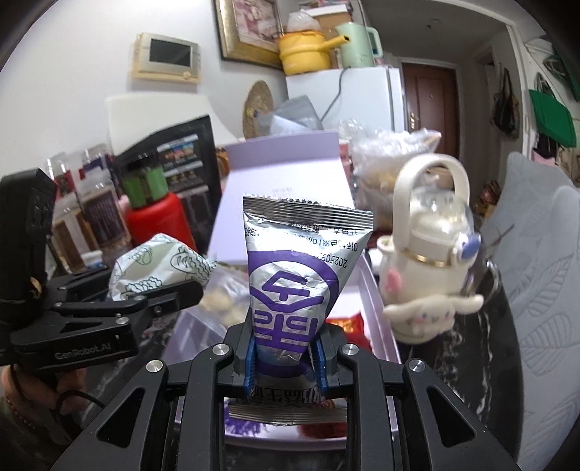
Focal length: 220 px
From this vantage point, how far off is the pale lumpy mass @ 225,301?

8.7 in

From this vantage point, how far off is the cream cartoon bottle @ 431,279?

6.2 in

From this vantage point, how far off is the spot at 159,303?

4.5 in

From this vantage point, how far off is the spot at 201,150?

14.4 in

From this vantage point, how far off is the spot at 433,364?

7.2 in

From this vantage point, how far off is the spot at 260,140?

15.4 in

